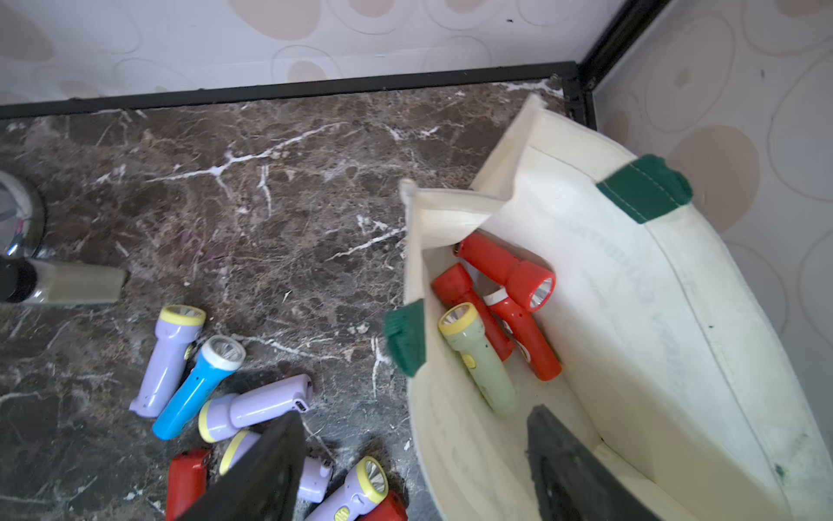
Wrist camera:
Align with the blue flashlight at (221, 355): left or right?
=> I'm going with left.
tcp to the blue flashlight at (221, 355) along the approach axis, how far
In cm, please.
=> About 19.6 centimeters.
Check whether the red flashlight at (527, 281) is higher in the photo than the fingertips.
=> Yes.
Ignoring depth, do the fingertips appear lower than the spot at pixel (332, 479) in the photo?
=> No.
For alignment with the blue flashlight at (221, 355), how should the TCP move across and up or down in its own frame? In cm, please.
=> To center the blue flashlight at (221, 355) on the tool axis, the gripper moves 23.1 centimeters left and 16.1 centimeters down.
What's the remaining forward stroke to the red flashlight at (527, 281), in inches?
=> About 7.7 inches.
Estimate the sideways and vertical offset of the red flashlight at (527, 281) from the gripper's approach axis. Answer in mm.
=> The sideways and vertical offset from the gripper's axis to the red flashlight at (527, 281) is 114 millimeters right and 65 millimeters down.
